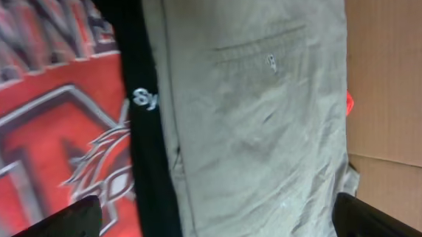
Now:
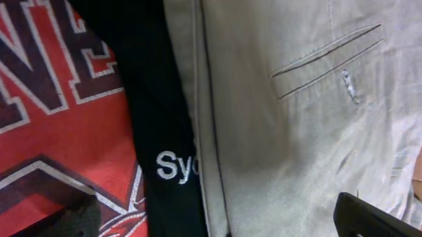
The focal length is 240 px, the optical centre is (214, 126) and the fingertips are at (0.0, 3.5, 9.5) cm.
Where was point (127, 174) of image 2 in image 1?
[119, 102]
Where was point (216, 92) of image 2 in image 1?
[171, 57]
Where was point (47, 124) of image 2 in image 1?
[75, 65]
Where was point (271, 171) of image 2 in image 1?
[206, 107]
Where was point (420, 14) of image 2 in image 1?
[338, 19]
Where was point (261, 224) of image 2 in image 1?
[197, 139]
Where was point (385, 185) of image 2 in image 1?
[311, 144]
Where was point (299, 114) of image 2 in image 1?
[229, 77]
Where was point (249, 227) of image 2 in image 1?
[190, 139]
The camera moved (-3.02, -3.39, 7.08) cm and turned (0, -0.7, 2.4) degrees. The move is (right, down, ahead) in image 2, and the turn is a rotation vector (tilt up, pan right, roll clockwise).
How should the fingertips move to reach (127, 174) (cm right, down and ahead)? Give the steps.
Match in image 1: (119, 102)
Lens distortion: small
Corrected for the turn = (119, 102) rotated by (0, 0.7, -2.4) degrees = (121, 106)
Disparity in y = 106 - 174 = -68 px
Pixels from centre = 106 - 126 = -20 px
Depth = (focal length * move down - pixels from centre * move ahead) / disparity = (240 * (-3.39) - (-20) * 7.08) / (-68) = (-813.6 - (-141.6)) / (-68) = -672 / (-68) = 9.9 cm
Right of the camera = (x - centre x) * depth / focal length = (127 - 214) * 9.9 / 240 = -3.6 cm
Down from the camera = (y - centre y) * depth / focal length = (174 - 126) * 9.9 / 240 = 2.0 cm
From the fingertips = (right, down, depth) - fingertips = (-3.6, 2.0, 9.9) - (0.0, 3.5, 9.5) = (-3.6, -1.5, 0.4) cm
Between the fingers? maybe
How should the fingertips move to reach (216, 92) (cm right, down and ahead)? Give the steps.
Match in image 1: (171, 57)
Lens distortion: small
Corrected for the turn = (171, 57) rotated by (0, 0.7, -2.4) degrees = (171, 59)
Disparity in x = 171 - 216 = -45 px
Pixels from centre = 171 - 214 = -43 px
Depth = (focal length * move right - pixels from centre * move ahead) / disparity = (240 * (-3.02) - (-43) * 7.08) / (-45) = (-724.8 - (-304.44)) / (-45) = -420.36 / (-45) = 9.3 cm
Right of the camera = (x - centre x) * depth / focal length = (216 - 214) * 9.3 / 240 = 0.1 cm
Down from the camera = (y - centre y) * depth / focal length = (92 - 126) * 9.3 / 240 = -1.3 cm
From the fingertips = (right, down, depth) - fingertips = (0.1, -1.3, 9.3) - (0.0, 3.5, 9.5) = (0.1, -4.8, -0.2) cm
Between the fingers? no
